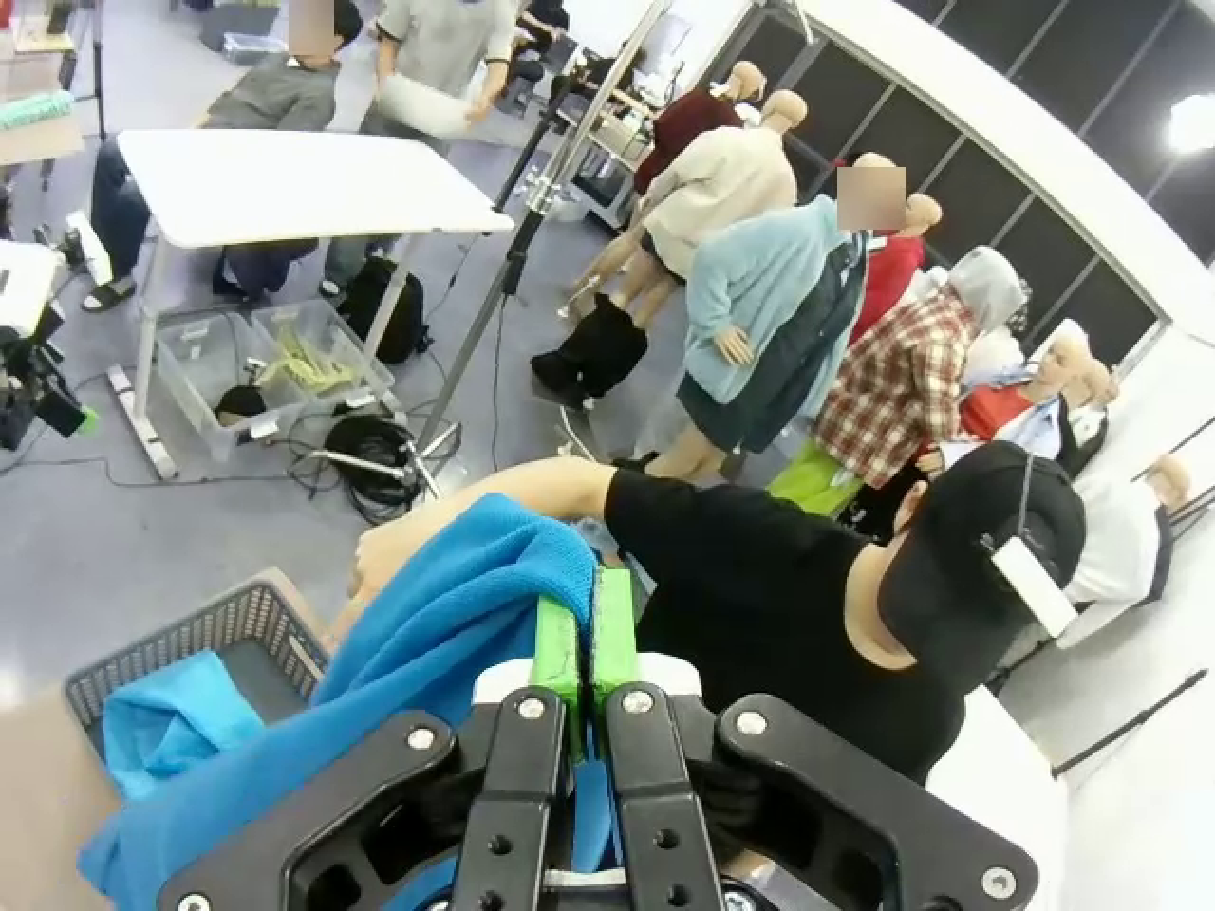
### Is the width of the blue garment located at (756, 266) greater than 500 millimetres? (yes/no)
no

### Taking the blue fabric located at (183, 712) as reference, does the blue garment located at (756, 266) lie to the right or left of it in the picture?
right

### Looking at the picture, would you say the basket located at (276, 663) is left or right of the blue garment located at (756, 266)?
left

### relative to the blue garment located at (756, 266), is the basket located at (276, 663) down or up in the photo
down

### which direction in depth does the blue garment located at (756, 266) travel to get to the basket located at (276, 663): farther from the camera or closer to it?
closer

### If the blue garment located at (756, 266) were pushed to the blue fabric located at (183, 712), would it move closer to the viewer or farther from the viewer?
closer

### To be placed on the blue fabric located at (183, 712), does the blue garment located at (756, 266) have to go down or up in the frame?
down

